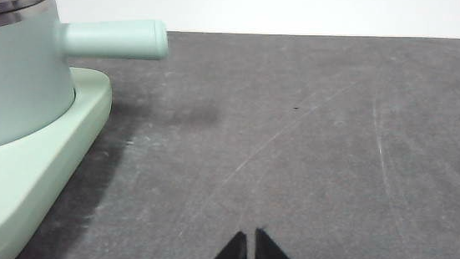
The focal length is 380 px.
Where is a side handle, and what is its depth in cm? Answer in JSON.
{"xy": [113, 38], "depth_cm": 29.7}
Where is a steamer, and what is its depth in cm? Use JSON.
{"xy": [12, 79], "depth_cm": 25.8}
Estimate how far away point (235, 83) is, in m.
0.508
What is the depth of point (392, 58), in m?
0.611
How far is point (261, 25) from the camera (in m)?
0.692
